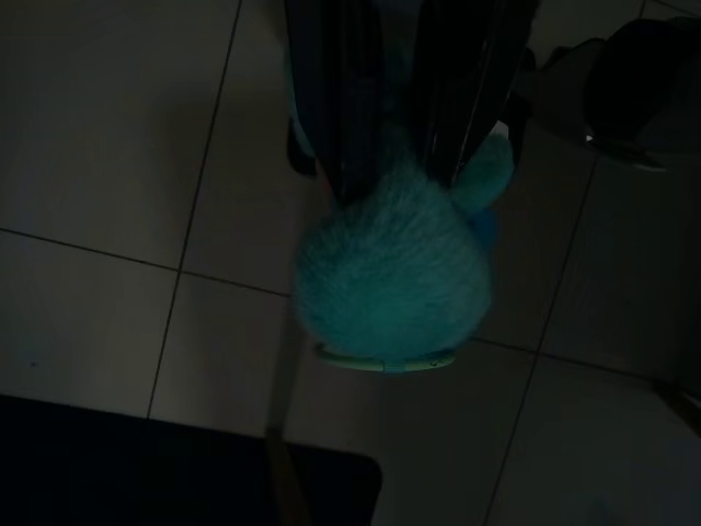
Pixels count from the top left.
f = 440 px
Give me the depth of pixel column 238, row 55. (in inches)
24.3 in.
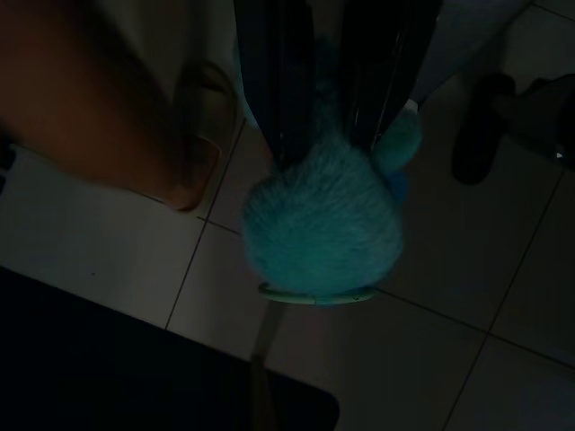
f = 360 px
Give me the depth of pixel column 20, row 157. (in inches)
28.1 in.
